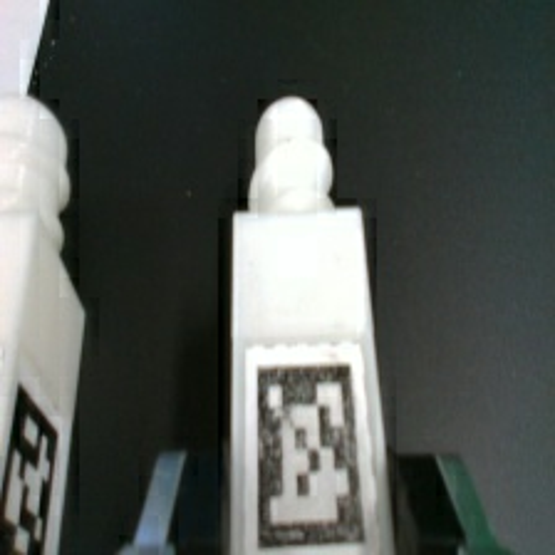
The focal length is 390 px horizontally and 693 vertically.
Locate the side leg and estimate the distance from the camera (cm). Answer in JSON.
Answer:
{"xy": [30, 323], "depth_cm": 8.5}

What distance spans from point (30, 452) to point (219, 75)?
3.63 inches

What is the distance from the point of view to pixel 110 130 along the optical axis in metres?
0.13

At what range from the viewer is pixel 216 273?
0.395 feet

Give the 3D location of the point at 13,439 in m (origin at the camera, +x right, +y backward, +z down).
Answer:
(-0.054, -0.079, 0.019)

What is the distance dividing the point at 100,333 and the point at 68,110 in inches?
2.04

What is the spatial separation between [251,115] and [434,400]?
0.08 meters

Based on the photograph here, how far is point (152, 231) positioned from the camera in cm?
12.3

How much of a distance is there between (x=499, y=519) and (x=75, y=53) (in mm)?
161

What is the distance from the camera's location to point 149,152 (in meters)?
0.13

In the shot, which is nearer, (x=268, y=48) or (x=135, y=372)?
(x=135, y=372)

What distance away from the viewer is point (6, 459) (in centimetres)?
7.6

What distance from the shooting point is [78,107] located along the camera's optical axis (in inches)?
5.35

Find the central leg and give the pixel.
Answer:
[303,298]

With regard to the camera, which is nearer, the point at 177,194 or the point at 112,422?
the point at 112,422

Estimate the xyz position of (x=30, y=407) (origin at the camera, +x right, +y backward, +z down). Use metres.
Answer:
(-0.054, -0.085, 0.016)

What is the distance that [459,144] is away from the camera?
141 millimetres

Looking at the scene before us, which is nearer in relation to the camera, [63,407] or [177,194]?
[63,407]

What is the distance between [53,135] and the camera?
0.357 feet
